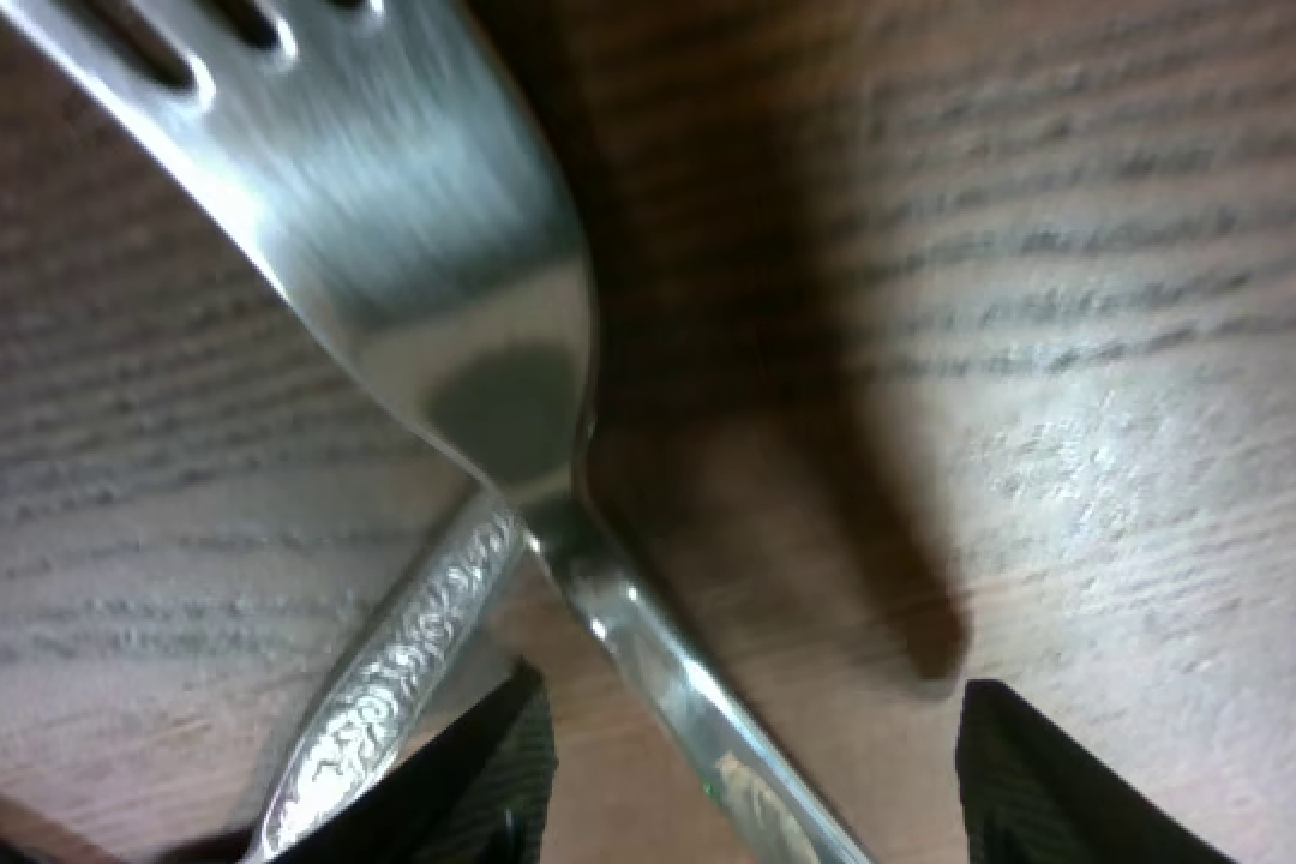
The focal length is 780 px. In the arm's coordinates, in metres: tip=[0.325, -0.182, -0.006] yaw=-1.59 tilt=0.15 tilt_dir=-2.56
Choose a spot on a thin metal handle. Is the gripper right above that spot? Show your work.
Thin metal handle: at (361, 723)
Spot straight below the gripper: (744, 702)
Offset right in the image ≈ -0.046 m
Offset up in the image ≈ -0.001 m
Image right, in the arm's axes = (cos(yaw), sin(yaw)) = (cos(-1.59), sin(-1.59)) = (-0.019, -1.000)
Image up, in the arm's axes = (-sin(yaw), cos(yaw)) = (1.000, -0.019)
Move = offset right × image right + offset up × image up = -0.046 × (-0.019, -1.000) + (-0.001) × (1.000, -0.019) = (0.000, 0.046) m
Goal = tip + move = (0.325, -0.182) + (0.000, 0.046) = (0.325, -0.136) m
Distance to move = √(0.000² + 0.046²) = 0.046 m
Lined up (within 0.02 m)? 0.046 ≥ 0.02, so no
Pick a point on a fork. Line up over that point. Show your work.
Fork: at (346, 135)
Spot straight below the gripper: (744, 702)
Offset right in the image ≈ -0.029 m
Offset up in the image ≈ 0.067 m
Image right, in the arm's axes = (cos(yaw), sin(yaw)) = (cos(-1.59), sin(-1.59)) = (-0.019, -1.000)
Image up, in the arm's axes = (-sin(yaw), cos(yaw)) = (1.000, -0.019)
Move = offset right × image right + offset up × image up = -0.029 × (-0.019, -1.000) + 0.067 × (1.000, -0.019) = (0.068, 0.028) m
Goal = tip + move = (0.325, -0.182) + (0.068, 0.028) = (0.393, -0.154) m
Distance to move = √(0.068² + 0.028²) = 0.074 m
Lined up before moving (within 0.02 m)? 0.074 ≥ 0.02, so no
